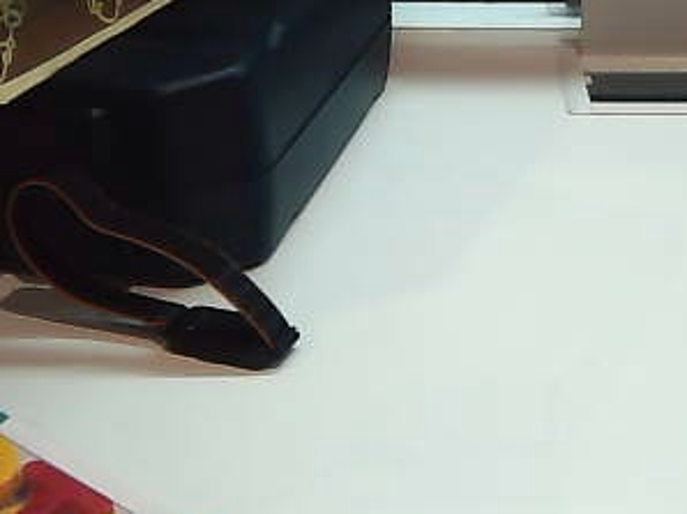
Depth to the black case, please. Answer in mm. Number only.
406
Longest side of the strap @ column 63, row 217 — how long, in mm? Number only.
120
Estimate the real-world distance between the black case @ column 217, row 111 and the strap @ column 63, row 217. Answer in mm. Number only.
72
